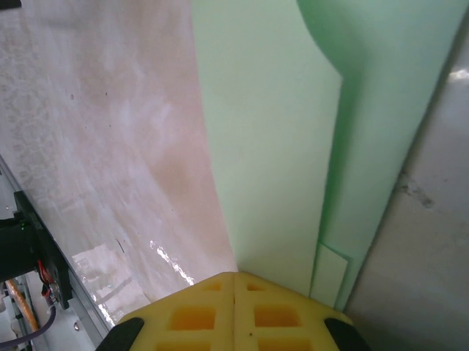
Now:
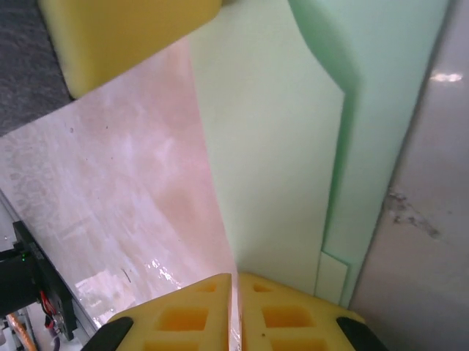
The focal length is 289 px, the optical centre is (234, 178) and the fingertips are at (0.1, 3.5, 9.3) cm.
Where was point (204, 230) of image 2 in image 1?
[197, 199]
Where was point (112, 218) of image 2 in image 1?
[108, 187]
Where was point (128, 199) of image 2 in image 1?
[125, 168]
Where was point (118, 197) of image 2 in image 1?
[115, 166]
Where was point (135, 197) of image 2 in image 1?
[131, 165]
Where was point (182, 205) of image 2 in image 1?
[177, 173]
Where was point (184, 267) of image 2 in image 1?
[176, 237]
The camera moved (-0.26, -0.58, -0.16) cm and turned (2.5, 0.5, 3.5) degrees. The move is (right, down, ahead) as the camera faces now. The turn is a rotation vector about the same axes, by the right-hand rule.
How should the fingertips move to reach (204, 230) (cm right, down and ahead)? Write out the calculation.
In image 1: (197, 199)
Lens distortion: small
Corrected for the turn = (197, 199) rotated by (-2.5, -0.5, -3.5) degrees = (196, 214)
Disparity in y = 214 - 230 = -16 px
Pixels from centre = 214 - 178 = 36 px
Depth = (focal length * move down - pixels from centre * move ahead) / disparity = (289 * (-0.58) - 36 * (-0.16)) / (-16) = (-167.62 - (-5.76)) / (-16) = -161.86 / (-16) = 10.1 cm
Right of the camera = (x - centre x) * depth / focal length = (204 - 234) * 10.1 / 289 = -1.0 cm
Down from the camera = (y - centre y) * depth / focal length = (230 - 178) * 10.1 / 289 = 1.8 cm
From the fingertips = (right, down, depth) - fingertips = (-1.0, 1.8, 10.1) - (0.1, 3.5, 9.3) = (-1.1, -1.7, 0.8) cm
Between the fingers? maybe
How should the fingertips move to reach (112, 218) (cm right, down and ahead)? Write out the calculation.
In image 1: (108, 187)
Lens distortion: small
Corrected for the turn = (108, 187) rotated by (-2.5, -0.5, -3.5) degrees = (106, 208)
Disparity in y = 208 - 218 = -10 px
Pixels from centre = 208 - 178 = 30 px
Depth = (focal length * move down - pixels from centre * move ahead) / disparity = (289 * (-0.58) - 30 * (-0.16)) / (-10) = (-167.62 - (-4.8)) / (-10) = -162.82 / (-10) = 16.3 cm
Right of the camera = (x - centre x) * depth / focal length = (112 - 234) * 16.3 / 289 = -6.9 cm
Down from the camera = (y - centre y) * depth / focal length = (218 - 178) * 16.3 / 289 = 2.3 cm
From the fingertips = (right, down, depth) - fingertips = (-6.9, 2.3, 16.3) - (0.1, 3.5, 9.3) = (-7.0, -1.2, 7.0) cm
Between the fingers? no
